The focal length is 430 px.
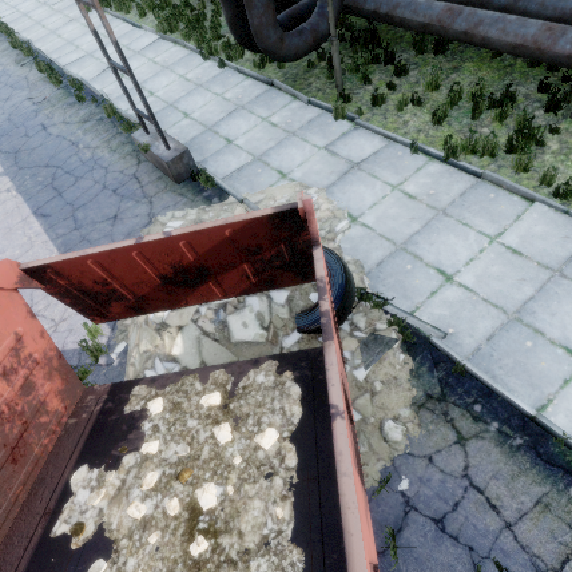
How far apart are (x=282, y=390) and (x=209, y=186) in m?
5.96

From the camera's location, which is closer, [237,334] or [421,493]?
[421,493]

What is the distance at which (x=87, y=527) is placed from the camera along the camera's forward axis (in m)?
3.30

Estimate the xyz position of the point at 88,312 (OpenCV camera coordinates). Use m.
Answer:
(-2.40, 0.33, 5.16)

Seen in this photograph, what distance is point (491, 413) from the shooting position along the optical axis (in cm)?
515

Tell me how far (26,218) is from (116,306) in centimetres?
648

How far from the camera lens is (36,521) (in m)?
3.49

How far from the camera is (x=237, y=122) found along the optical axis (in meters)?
10.4

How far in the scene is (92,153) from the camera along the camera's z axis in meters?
11.0

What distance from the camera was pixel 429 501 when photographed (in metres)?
4.71

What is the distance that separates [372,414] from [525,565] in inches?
83.8

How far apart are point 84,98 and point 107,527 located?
13023 mm

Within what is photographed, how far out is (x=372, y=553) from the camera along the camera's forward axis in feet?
6.92

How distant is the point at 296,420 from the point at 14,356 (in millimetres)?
2723

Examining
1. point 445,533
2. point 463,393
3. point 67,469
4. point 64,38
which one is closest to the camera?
point 67,469

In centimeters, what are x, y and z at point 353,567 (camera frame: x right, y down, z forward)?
(23, 98, 144)

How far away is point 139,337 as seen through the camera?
253 inches

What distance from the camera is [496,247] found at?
6.62 m

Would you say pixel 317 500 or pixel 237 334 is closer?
pixel 317 500

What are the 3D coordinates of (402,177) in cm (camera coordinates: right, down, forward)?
(215, -198, 802)

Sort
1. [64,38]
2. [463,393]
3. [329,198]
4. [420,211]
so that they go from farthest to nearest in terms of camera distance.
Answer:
[64,38] → [329,198] → [420,211] → [463,393]

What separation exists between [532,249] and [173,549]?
6.17 meters

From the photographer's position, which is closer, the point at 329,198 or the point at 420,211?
the point at 420,211
